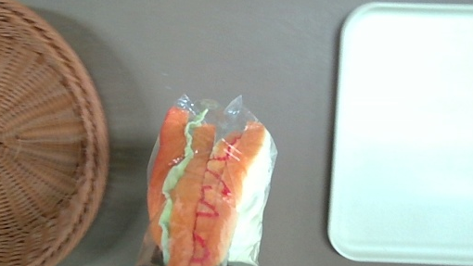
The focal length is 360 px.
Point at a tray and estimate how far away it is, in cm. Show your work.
Pixel: (425, 174)
Endpoints: (421, 262), (428, 5)
Span in pixels = √((428 − 421)² + (262 − 5)²) = 257 px
Actual span ≈ 26.9 cm
Distance from the camera = focal length × actual span / span in pixels = 360 × 26.9 / 257 = 37.7 cm
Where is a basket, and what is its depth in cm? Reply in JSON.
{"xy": [17, 139], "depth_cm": 36.9}
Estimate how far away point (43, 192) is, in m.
0.377
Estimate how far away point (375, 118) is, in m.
0.370
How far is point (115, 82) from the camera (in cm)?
37.8
